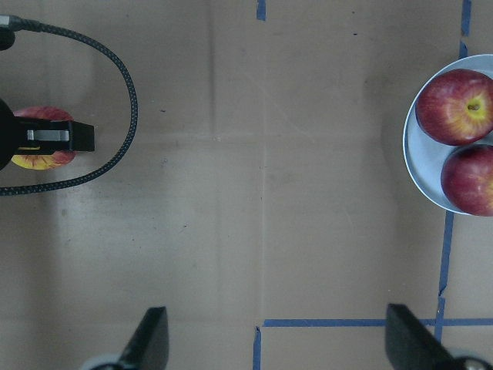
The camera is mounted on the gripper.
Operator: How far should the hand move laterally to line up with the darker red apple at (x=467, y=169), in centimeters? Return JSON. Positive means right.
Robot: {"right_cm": 22.2}
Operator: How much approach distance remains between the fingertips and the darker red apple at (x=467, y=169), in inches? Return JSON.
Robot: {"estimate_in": 9.1}
